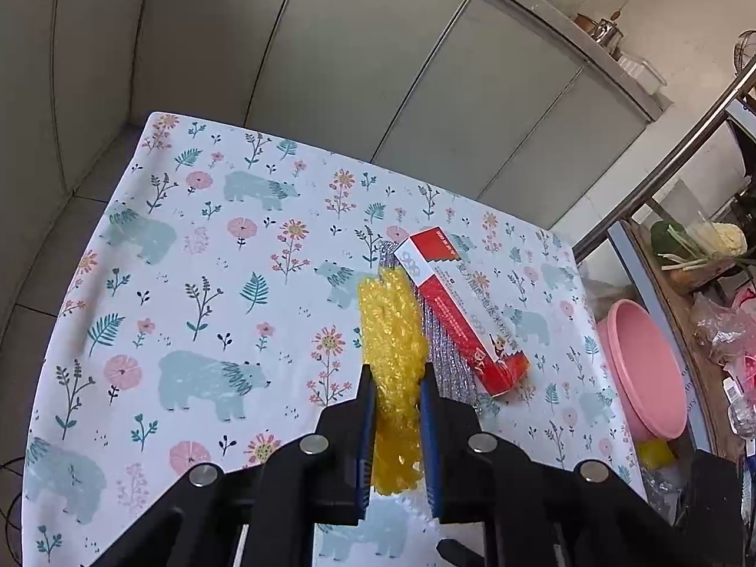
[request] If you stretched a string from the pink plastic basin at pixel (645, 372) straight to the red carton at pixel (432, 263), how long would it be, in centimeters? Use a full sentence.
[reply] Between the pink plastic basin at pixel (645, 372) and the red carton at pixel (432, 263), the distance is 49.8 centimeters.
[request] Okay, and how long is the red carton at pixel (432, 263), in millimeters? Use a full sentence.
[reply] The span of the red carton at pixel (432, 263) along its longest direction is 136 millimeters.
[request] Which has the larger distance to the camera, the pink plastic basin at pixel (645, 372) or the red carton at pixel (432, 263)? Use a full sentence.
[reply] Between the pink plastic basin at pixel (645, 372) and the red carton at pixel (432, 263), the one lying at greater depth is the pink plastic basin.
